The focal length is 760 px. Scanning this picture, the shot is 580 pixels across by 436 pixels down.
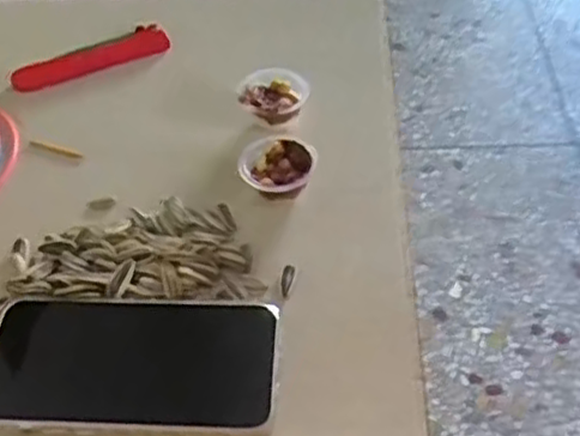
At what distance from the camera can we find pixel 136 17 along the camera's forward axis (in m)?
0.562

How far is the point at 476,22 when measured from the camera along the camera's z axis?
5.388ft

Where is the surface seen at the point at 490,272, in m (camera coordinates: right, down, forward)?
(0.323, 0.088, 1.246)

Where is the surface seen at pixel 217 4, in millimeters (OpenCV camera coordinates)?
(-56, -164, 584)

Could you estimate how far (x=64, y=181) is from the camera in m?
0.472

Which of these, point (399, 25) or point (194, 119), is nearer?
point (194, 119)

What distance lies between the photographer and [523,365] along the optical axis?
113.5 centimetres

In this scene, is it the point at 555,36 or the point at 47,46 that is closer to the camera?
the point at 47,46

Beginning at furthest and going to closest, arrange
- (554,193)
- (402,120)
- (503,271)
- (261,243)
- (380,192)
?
(402,120), (554,193), (503,271), (380,192), (261,243)

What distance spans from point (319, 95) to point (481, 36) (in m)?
1.201

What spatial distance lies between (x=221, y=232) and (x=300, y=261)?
1.97 inches

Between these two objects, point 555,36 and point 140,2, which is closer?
point 140,2

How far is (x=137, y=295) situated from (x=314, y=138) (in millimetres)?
158

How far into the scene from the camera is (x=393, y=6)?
5.271 ft

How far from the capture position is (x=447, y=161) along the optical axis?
4.594 feet

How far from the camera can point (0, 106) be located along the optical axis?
52.1 centimetres

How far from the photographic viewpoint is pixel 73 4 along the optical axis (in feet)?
1.850

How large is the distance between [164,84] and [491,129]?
104.8 centimetres

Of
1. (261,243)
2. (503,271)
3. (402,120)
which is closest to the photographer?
(261,243)

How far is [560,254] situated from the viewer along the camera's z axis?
1.285 metres

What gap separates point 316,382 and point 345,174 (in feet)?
0.478

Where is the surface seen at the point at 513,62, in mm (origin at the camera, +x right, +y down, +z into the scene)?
(465, -323, 1602)

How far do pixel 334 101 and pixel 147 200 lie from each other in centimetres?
14.7
